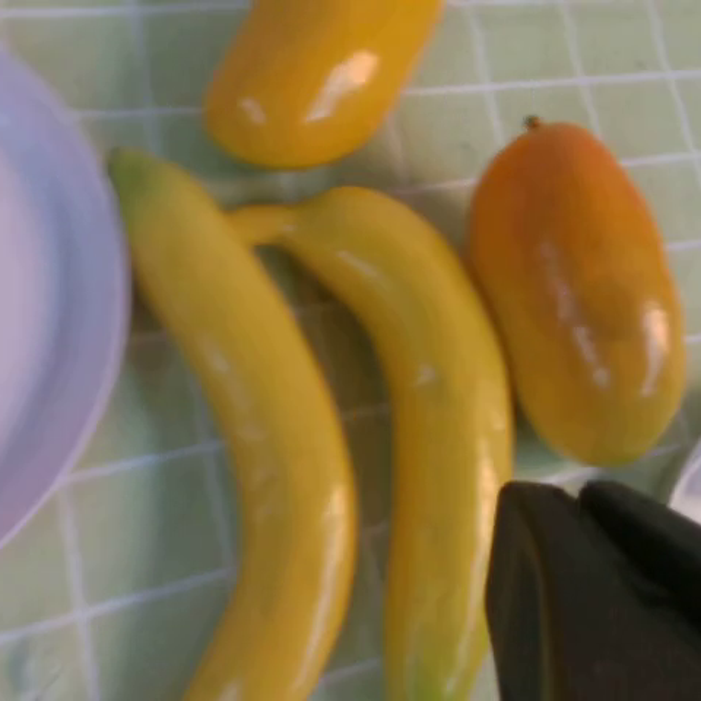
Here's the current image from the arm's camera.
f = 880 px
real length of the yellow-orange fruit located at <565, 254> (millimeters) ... 114
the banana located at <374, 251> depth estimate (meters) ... 0.292
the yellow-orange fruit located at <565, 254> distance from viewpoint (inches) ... 11.2
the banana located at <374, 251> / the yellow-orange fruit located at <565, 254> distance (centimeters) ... 6.0
